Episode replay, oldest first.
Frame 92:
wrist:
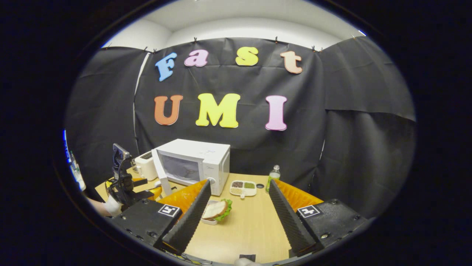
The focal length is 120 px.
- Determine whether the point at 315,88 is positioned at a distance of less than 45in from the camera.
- Yes
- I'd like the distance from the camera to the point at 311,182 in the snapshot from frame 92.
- The camera is 35in from the point at 311,182 in the snapshot from frame 92.
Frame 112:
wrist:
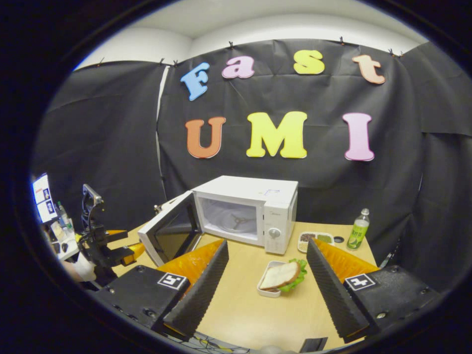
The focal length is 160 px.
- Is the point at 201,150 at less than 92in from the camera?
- Yes
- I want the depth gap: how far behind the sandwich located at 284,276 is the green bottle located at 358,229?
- Looks like 4in.
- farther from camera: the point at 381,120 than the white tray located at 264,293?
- Yes
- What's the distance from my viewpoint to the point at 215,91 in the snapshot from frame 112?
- 36in.
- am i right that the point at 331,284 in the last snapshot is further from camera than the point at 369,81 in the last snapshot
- No
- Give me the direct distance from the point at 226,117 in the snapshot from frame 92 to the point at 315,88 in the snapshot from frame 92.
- About 32in.
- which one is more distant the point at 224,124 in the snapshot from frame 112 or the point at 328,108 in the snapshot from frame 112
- The point at 224,124 in the snapshot from frame 112, I'd say.
